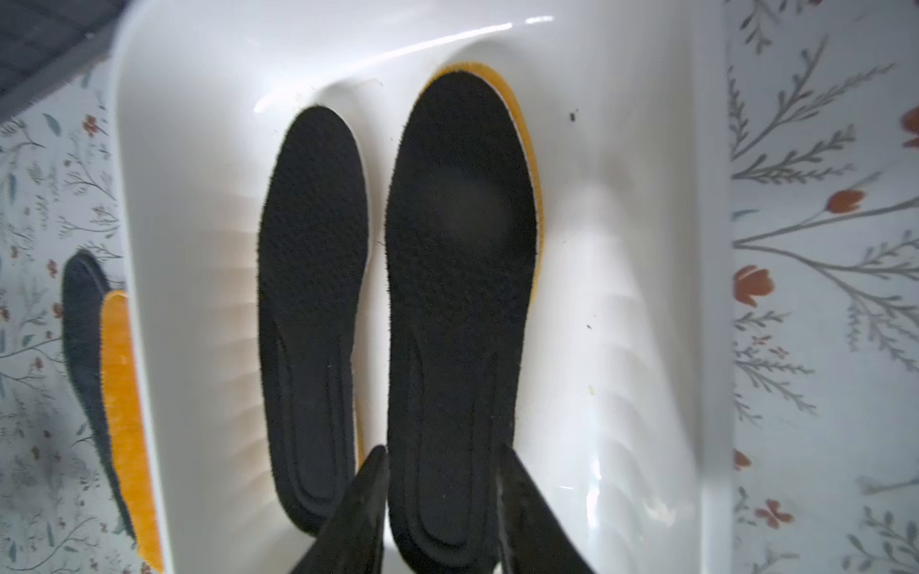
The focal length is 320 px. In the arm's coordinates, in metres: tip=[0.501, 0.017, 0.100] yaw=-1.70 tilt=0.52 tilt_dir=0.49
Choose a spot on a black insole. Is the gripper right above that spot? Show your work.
Black insole: at (461, 210)
Where the gripper would land: (486, 393)
Error right in the picture: about -0.012 m
Error up in the picture: about 0.078 m
Picture right, in the arm's axes = (cos(yaw), sin(yaw)) = (cos(-1.70), sin(-1.70)) = (-0.129, -0.992)
Picture up, in the arm's axes = (-sin(yaw), cos(yaw)) = (0.992, -0.129)
Move = error right * picture right + error up * picture up = -0.012 * (-0.129, -0.992) + 0.078 * (0.992, -0.129) = (0.079, 0.002) m
Goal = tip + move = (0.501, 0.017) + (0.079, 0.002) = (0.580, 0.019) m
Length of the move = sqrt(0.079^2 + 0.002^2) = 0.079 m
Lined up (within 0.02 m)? 0.079 >= 0.02, so no
